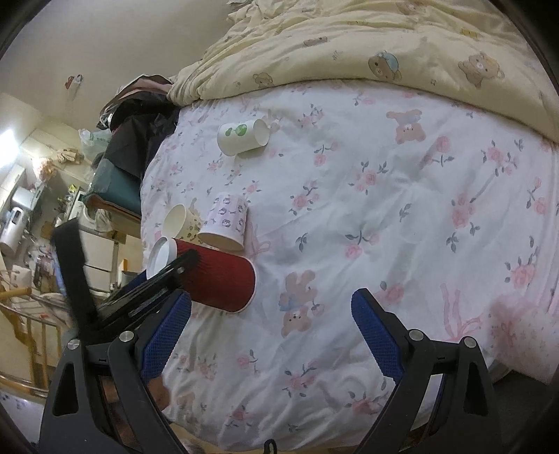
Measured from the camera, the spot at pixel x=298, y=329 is 21.8 centimeters away.
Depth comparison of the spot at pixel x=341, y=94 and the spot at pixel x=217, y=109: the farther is the spot at pixel x=217, y=109.
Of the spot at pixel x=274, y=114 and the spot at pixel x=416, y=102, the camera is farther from the spot at pixel x=274, y=114.
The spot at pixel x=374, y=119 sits 24.2 centimeters from the camera.
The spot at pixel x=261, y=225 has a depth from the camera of 31.1 centimeters.
